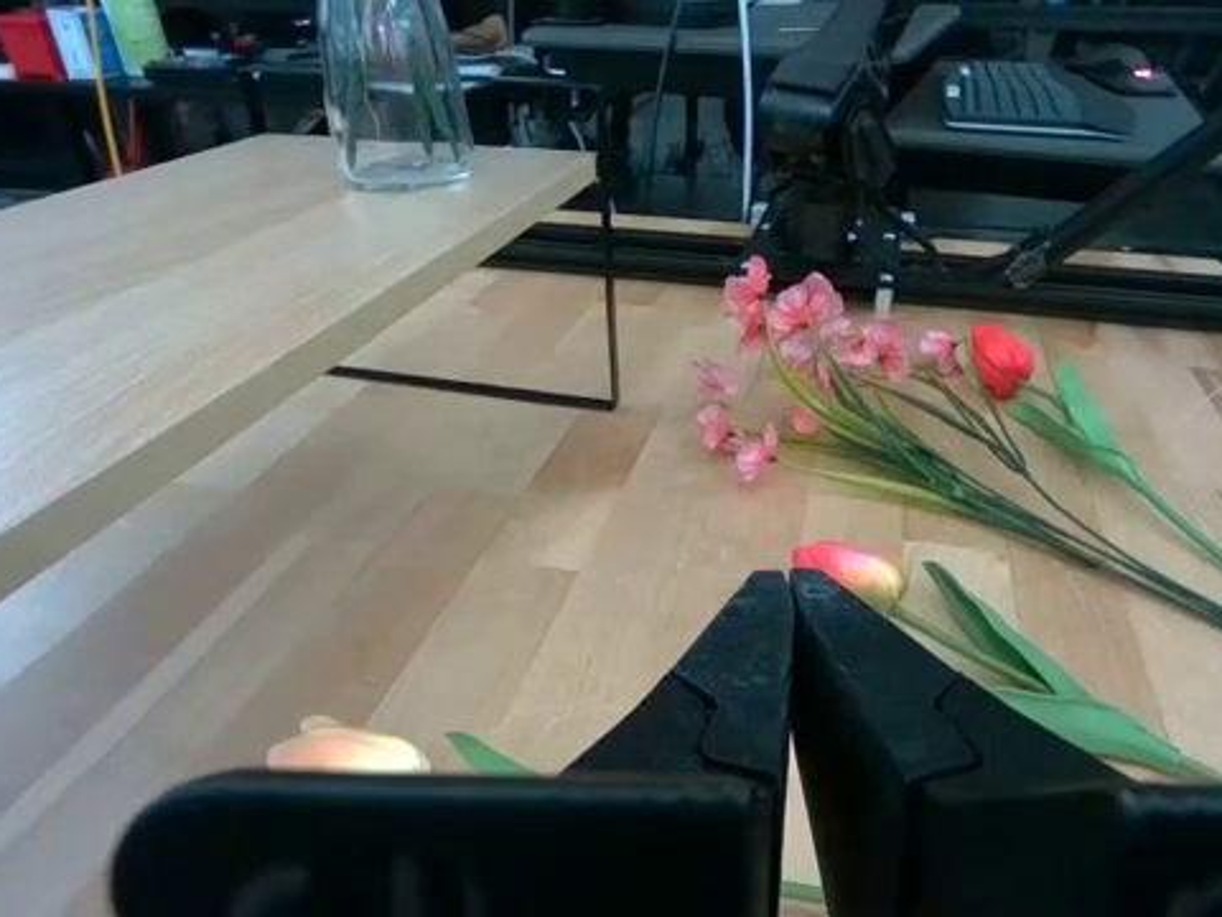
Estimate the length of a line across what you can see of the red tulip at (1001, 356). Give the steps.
True size ≈ 4.5 cm
Endpoints: (1001, 327), (1001, 398)
Size in pixels = 398 - 327 = 71 px
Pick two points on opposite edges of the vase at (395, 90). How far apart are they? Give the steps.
True size ≈ 5.4 cm
Endpoints: (328, 100), (459, 81)
Size in pixels = √((459 - 328)² + (100 - 81)²) = 132 px
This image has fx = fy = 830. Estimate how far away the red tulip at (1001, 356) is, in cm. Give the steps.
Distance from the camera = focal length × true size / size in pixels = 830 × 4.5 / 71 = 52.6 cm
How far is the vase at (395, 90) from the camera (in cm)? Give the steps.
Distance from the camera = focal length × true size / size in pixels = 830 × 5.4 / 132 = 34.0 cm
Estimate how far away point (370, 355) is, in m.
0.55
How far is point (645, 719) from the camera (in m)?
0.07
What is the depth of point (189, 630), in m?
0.33
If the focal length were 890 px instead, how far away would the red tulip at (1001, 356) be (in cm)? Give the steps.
Distance from the camera = focal length × true size / size in pixels = 890 × 4.5 / 71 = 56.4 cm
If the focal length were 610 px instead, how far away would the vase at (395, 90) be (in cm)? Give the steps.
Distance from the camera = focal length × true size / size in pixels = 610 × 5.4 / 132 = 25.0 cm
